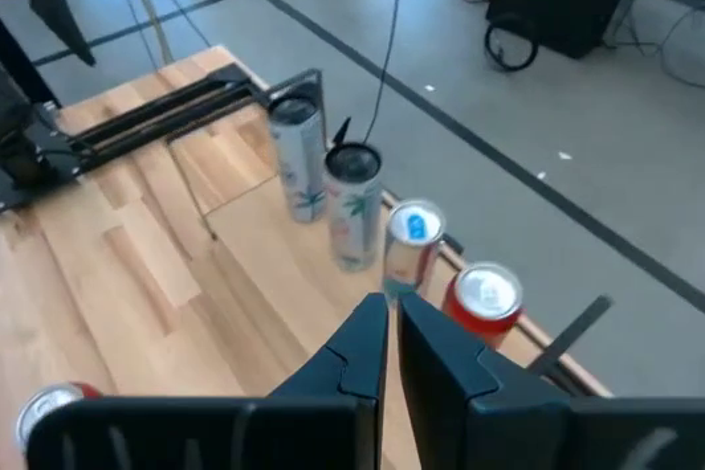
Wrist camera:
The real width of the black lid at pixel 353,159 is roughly 0.053 m.
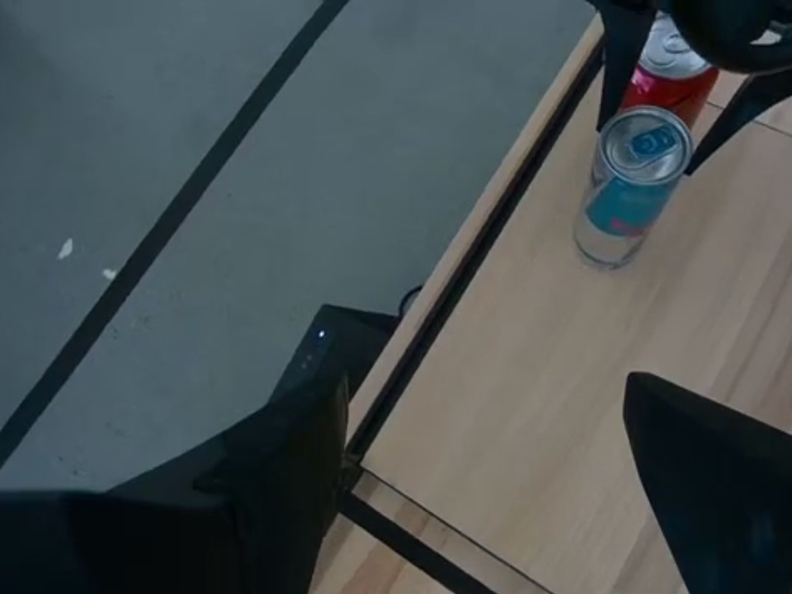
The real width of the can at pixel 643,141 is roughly 0.047 m.
